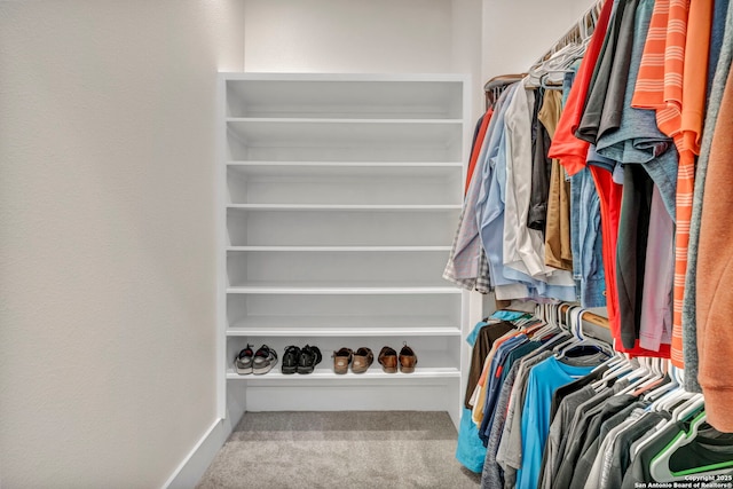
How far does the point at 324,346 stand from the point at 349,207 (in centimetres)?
93

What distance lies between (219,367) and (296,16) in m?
2.12

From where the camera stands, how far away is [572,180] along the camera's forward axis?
1079 mm

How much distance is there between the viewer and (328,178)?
95.7 inches

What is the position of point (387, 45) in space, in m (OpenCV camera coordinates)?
(0.13, -1.26, 2.52)

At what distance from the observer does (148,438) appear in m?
1.33

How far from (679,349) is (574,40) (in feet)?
4.08

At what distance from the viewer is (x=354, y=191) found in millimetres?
2451

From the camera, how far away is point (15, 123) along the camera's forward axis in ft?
2.72

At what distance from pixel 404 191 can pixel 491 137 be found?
99cm

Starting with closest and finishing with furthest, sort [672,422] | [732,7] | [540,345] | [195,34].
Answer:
1. [732,7]
2. [672,422]
3. [540,345]
4. [195,34]

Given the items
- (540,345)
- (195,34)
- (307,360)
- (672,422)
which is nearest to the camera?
(672,422)

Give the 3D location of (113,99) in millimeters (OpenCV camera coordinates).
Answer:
(-732, -422, 1151)

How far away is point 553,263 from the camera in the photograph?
1.19m

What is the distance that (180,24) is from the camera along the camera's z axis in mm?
1591

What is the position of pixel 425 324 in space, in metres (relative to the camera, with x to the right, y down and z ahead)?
(0.33, 0.45, 2.25)

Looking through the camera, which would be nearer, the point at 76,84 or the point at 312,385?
the point at 76,84

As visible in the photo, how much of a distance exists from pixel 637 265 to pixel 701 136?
0.28 m

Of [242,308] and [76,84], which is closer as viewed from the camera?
[76,84]

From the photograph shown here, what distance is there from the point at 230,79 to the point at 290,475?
1932 mm

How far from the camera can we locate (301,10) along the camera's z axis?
8.12ft

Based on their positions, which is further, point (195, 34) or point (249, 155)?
point (249, 155)

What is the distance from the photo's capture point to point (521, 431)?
4.09 feet
